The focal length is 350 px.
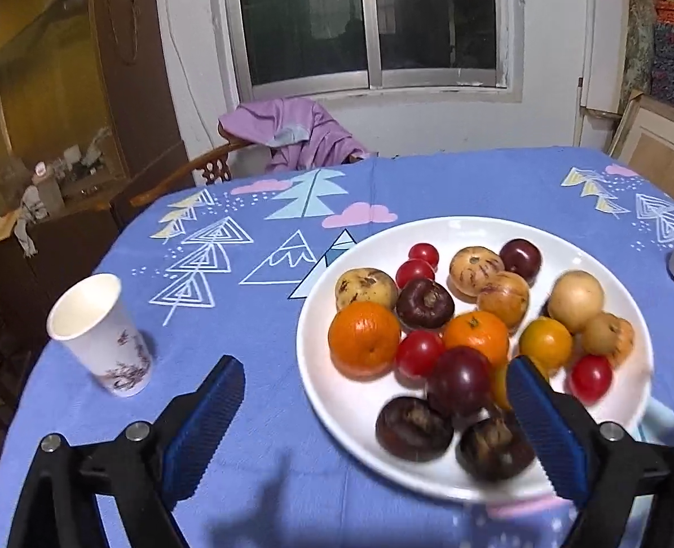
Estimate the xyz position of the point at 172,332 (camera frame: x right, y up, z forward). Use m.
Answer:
(-0.156, -0.054, 0.297)

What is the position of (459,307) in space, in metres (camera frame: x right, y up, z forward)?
(0.098, -0.027, 0.264)

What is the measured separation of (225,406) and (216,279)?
27.3 cm

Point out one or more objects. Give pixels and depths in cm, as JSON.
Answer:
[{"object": "plate", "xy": [318, 403], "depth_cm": 18.4}]

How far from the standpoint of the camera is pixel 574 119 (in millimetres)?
1124

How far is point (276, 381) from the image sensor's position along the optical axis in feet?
0.800

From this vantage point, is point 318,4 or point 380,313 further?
point 318,4

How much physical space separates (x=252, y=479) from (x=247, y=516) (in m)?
0.025

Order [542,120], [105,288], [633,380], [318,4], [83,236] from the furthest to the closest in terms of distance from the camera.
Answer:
[542,120], [318,4], [83,236], [105,288], [633,380]

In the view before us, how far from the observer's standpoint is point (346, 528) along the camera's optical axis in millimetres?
154

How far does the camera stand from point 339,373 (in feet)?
0.743

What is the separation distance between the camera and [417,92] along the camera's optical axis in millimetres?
1169

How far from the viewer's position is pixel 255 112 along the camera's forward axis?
986mm

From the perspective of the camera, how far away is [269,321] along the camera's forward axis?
0.293 meters

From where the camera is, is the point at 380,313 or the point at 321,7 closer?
the point at 380,313

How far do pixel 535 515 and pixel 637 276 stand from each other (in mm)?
271

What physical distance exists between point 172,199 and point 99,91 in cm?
63.4

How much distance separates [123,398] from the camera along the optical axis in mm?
239
